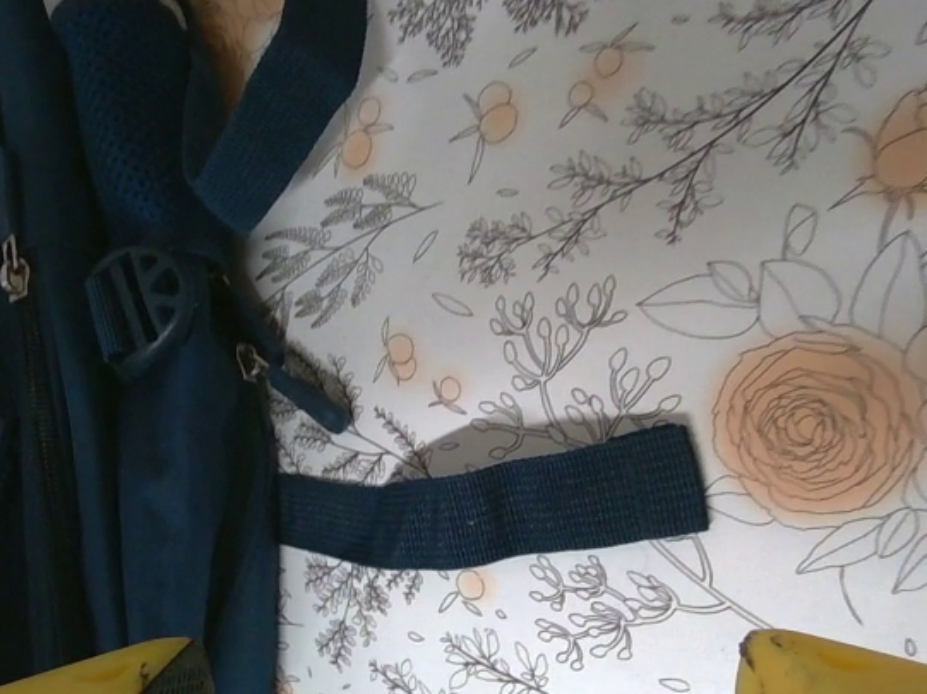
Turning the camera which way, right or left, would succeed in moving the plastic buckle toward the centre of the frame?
left
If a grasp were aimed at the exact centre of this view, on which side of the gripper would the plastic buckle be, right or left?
left
